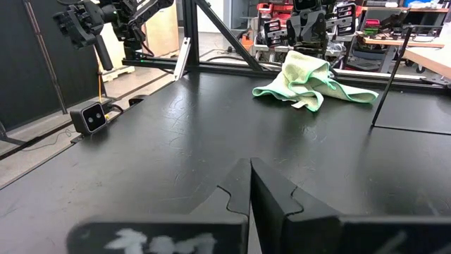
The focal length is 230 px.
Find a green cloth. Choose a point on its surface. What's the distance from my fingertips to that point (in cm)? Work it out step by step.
Where the fingertips would meet: pixel (248, 166), depth ~ 10.9 cm
Green cloth: pixel (303, 83), depth ~ 53.7 cm
Ahead = object depth - fingertip depth = 53.7 - 10.9 = 42.8 cm
Right of the fingertips ~ 17.2 cm
Down from the fingertips ~ -12.3 cm
Straight-line distance = sqrt(ahead**2 + right**2 + down**2) = sqrt(42.8**2 + 17.2**2 + (-12.3)**2) = 47.7 cm
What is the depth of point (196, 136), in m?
0.400
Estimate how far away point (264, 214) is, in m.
0.076
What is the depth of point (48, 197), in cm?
27.0
